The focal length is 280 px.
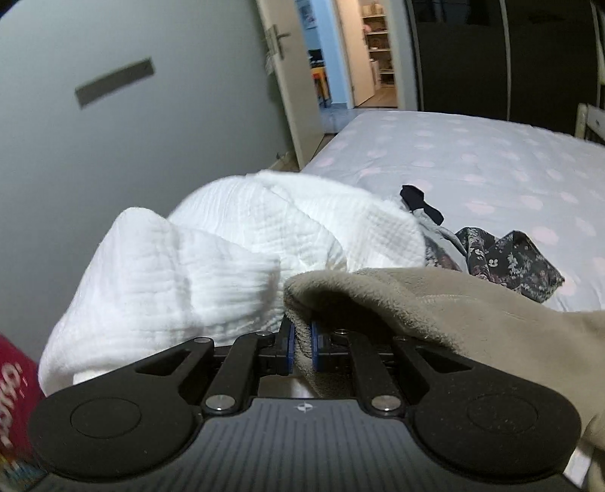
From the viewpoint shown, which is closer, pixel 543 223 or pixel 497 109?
pixel 543 223

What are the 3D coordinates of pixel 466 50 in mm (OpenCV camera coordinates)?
(1252, -1556, 1465)

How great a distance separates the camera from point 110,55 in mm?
780

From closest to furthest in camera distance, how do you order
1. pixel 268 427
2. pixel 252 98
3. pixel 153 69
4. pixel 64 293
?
pixel 268 427 → pixel 64 293 → pixel 153 69 → pixel 252 98

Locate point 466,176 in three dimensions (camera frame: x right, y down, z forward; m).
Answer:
(0.575, -0.270, 0.844)

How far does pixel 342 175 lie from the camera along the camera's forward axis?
99.1cm

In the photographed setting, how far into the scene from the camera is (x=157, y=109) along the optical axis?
43.29 inches

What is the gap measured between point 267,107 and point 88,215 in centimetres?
134.0

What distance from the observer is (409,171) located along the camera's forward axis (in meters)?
0.927

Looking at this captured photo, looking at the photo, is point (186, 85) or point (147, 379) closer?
point (147, 379)

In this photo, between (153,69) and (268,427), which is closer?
(268,427)

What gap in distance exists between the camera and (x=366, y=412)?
58 millimetres

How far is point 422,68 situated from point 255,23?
4.324ft

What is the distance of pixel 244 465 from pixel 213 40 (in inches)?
71.28

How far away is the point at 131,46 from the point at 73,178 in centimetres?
67.0

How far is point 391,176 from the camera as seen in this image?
0.914m

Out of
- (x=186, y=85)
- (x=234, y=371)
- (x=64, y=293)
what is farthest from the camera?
(x=186, y=85)

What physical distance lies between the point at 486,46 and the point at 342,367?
2.473 metres

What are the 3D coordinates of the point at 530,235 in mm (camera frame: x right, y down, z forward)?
(590, -45, 552)

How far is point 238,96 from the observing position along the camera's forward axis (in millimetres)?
1505

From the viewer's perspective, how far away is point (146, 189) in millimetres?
1164

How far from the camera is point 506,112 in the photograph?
161.0 centimetres

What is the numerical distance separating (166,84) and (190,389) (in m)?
1.501
